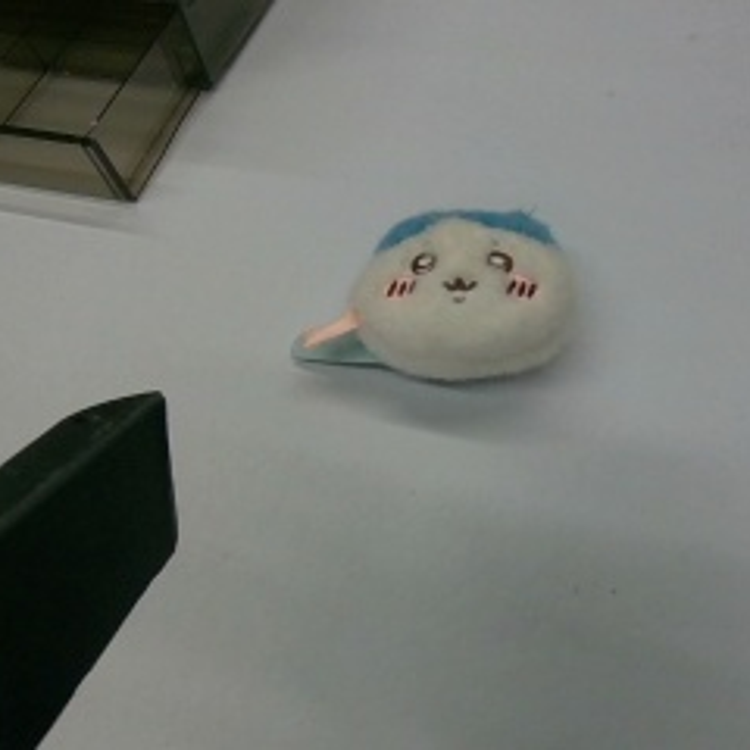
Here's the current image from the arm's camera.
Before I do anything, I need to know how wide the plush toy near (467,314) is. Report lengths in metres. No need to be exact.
Roughly 0.06 metres

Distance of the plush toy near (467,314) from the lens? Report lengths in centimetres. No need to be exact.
Roughly 18 centimetres

